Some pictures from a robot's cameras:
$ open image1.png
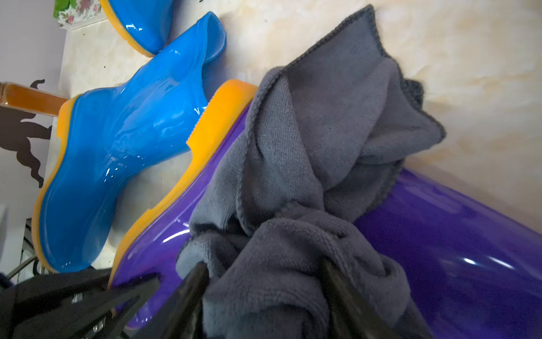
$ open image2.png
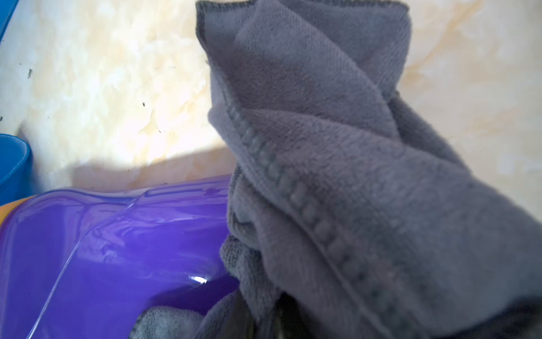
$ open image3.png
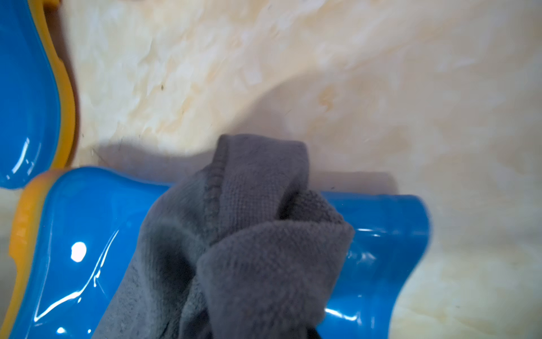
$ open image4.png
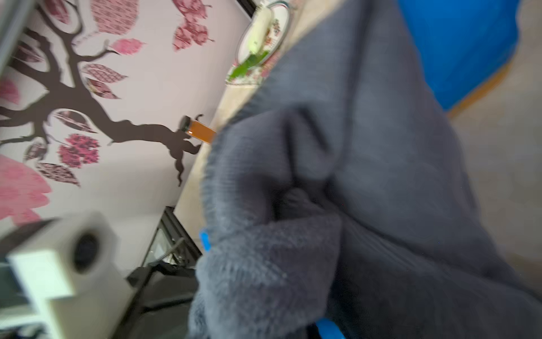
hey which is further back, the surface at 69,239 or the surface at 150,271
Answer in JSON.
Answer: {"result": "surface at 150,271"}
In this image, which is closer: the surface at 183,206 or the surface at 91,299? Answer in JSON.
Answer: {"result": "surface at 91,299"}
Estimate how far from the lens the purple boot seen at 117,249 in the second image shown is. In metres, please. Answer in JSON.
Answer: {"result_m": 0.133}
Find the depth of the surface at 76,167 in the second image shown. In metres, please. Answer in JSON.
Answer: {"result_m": 0.195}
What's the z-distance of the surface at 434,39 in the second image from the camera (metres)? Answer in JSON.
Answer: {"result_m": 0.089}
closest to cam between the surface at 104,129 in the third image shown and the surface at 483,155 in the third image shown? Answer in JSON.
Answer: {"result": "surface at 483,155 in the third image shown"}
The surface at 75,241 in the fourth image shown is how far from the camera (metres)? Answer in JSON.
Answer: {"result_m": 0.097}
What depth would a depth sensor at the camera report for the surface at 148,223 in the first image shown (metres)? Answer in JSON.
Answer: {"result_m": 0.145}
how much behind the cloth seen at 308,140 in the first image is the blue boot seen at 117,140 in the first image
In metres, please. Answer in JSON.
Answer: {"result_m": 0.131}
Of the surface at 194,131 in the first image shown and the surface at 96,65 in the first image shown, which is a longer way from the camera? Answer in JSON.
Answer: {"result": "surface at 96,65 in the first image shown"}
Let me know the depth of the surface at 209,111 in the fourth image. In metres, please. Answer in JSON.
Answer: {"result_m": 0.693}
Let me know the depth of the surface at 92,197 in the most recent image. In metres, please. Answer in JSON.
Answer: {"result_m": 0.524}
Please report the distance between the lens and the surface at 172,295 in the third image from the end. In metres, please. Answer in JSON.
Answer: {"result_m": 0.126}
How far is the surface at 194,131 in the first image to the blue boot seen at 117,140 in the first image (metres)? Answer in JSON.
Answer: {"result_m": 0.162}
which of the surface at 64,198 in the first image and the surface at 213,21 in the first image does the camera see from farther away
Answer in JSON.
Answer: {"result": "surface at 64,198 in the first image"}
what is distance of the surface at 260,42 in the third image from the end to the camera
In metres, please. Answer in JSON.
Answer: {"result_m": 0.098}
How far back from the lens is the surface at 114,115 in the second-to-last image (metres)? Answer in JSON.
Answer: {"result_m": 0.184}
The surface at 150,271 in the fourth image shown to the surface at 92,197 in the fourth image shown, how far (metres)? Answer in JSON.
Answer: {"result_m": 0.524}
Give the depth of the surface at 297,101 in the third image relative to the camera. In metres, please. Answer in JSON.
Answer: {"result_m": 0.131}
